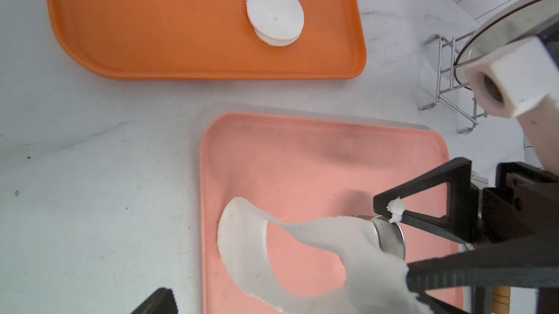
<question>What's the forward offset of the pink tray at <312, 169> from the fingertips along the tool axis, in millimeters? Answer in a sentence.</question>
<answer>Looking down the gripper's axis, the fingertips are behind the pink tray at <312, 169> by 167 mm.</answer>
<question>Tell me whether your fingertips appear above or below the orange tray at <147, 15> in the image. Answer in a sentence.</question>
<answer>The fingertips appear below the orange tray at <147, 15> in the image.</answer>
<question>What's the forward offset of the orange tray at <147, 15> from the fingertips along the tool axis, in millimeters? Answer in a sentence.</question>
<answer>Looking down the gripper's axis, the fingertips are behind the orange tray at <147, 15> by 164 mm.</answer>
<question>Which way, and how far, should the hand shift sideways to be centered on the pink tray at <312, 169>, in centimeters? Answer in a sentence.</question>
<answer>Taken left-right from the claw, the pink tray at <312, 169> is located 4.7 cm right.</answer>
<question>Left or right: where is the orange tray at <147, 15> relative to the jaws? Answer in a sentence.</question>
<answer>With the gripper as reference, the orange tray at <147, 15> sits to the left.</answer>
